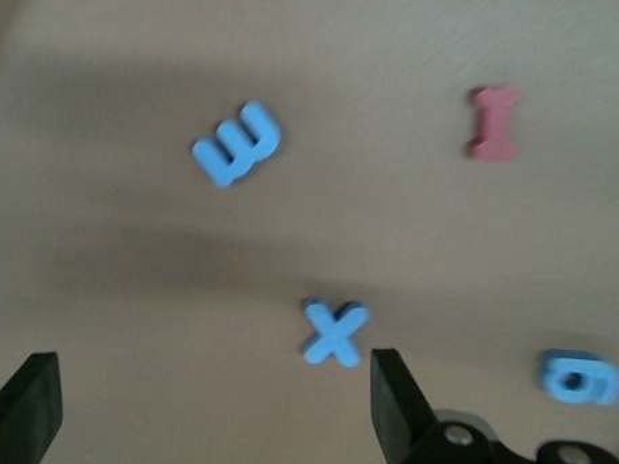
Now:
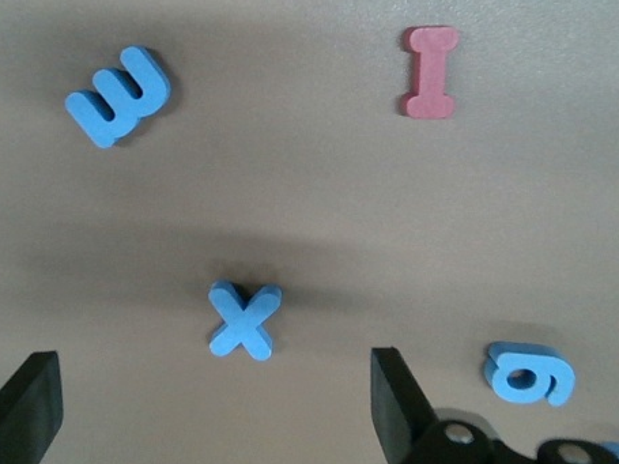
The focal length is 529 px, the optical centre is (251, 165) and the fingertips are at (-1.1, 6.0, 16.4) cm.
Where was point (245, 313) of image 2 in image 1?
[336, 325]
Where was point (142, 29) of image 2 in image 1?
[258, 88]
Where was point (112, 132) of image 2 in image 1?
[230, 174]
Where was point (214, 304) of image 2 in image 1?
[309, 318]
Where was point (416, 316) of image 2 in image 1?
[480, 327]
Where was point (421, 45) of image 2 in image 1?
[486, 102]
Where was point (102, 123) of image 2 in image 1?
[222, 166]
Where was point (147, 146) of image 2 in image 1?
[258, 184]
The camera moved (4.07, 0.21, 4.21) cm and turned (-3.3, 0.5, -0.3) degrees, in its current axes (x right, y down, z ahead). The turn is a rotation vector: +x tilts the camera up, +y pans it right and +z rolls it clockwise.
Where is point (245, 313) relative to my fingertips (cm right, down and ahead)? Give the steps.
In image 1: (336, 325)
Lens distortion: small
Without the rotation = (336, 325) rotated by (3.3, -0.5, 0.3) degrees = (329, 293)
Shift in x = 329 − 245 = 84 px
Pixels from centre = 329 − 251 = 78 px
Depth = (focal length × move right − pixels from centre × move ahead) ÷ shift = (529 × 4.07 − 78 × 4.21) ÷ 84 = (2153.03 − 328.38) ÷ 84 = 1824.65 ÷ 84 = 21.7 cm
Right of the camera = (x − centre x) × depth ÷ focal length = (245 − 251) × 21.7 ÷ 529 = -0.2 cm
Down from the camera = (y − centre y) × depth ÷ focal length = (313 − 165) × 21.7 ÷ 529 = 6.1 cm
Offset = (right, down, depth) − fingertips = (-0.2, 6.1, 21.7) − (-1.1, 6.0, 16.4) = (0.9, 0.1, 5.3) cm
Would closing now pinch that exact spot? no
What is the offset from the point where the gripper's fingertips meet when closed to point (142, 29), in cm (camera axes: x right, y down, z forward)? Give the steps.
In image 1: (258, 88)
Lens distortion: small
Without the rotation = (258, 88) rotated by (3.3, -0.5, 0.3) degrees = (254, 57)
Shift in x = 254 − 142 = 112 px
Pixels from centre = 254 − 251 = 3 px
Depth = (focal length × move right − pixels from centre × move ahead) ÷ shift = (529 × 4.07 − 3 × 4.21) ÷ 112 = (2153.03 − 12.63) ÷ 112 = 2140.4 ÷ 112 = 19.1 cm
Right of the camera = (x − centre x) × depth ÷ focal length = (142 − 251) × 19.1 ÷ 529 = -3.9 cm
Down from the camera = (y − centre y) × depth ÷ focal length = (29 − 165) × 19.1 ÷ 529 = -4.9 cm
Offset = (right, down, depth) − fingertips = (-3.9, -4.9, 19.1) − (-1.1, 6.0, 16.4) = (-2.8, -10.9, 2.7) cm
Would closing now pinch that exact spot? no
